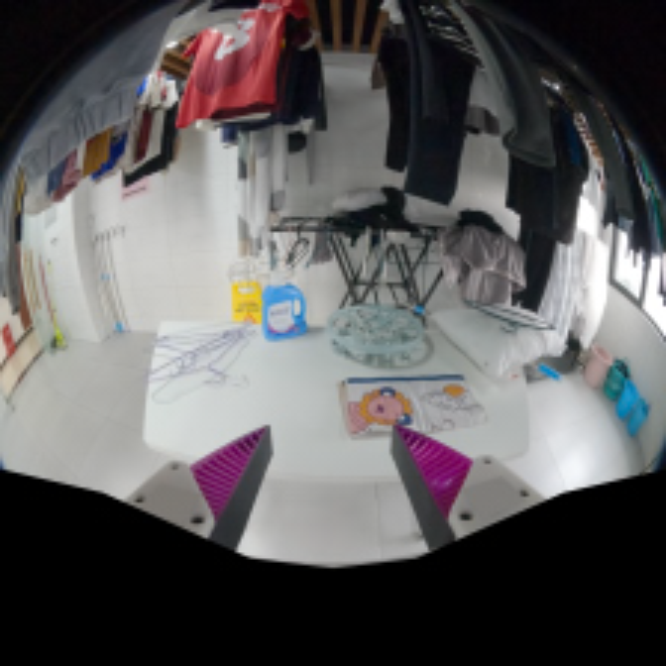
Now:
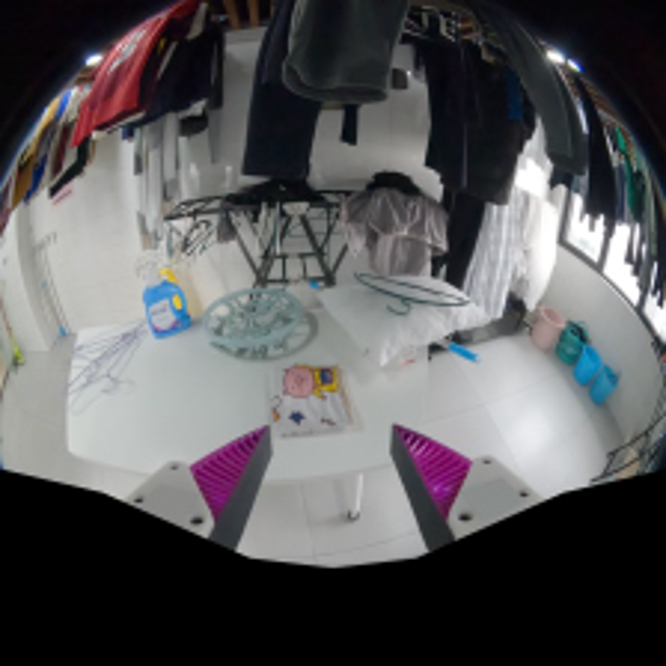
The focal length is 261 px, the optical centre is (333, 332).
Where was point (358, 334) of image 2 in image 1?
[477, 349]
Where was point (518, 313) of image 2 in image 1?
[574, 352]
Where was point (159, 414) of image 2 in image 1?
[286, 410]
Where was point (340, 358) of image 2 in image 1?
[461, 370]
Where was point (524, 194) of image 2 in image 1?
[583, 234]
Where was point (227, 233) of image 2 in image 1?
[324, 254]
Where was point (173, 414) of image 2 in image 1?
[305, 411]
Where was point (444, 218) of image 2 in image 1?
[522, 256]
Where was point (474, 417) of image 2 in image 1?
[535, 448]
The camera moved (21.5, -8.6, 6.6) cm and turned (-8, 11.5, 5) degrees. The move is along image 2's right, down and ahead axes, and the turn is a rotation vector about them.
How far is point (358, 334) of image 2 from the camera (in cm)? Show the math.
In image 1: (477, 349)
Lens distortion: too large to triangulate
Depth by eye ≈ 69.1 cm
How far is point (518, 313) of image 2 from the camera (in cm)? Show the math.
In image 1: (574, 352)
Lens distortion: too large to triangulate
Depth by eye ≈ 235.2 cm
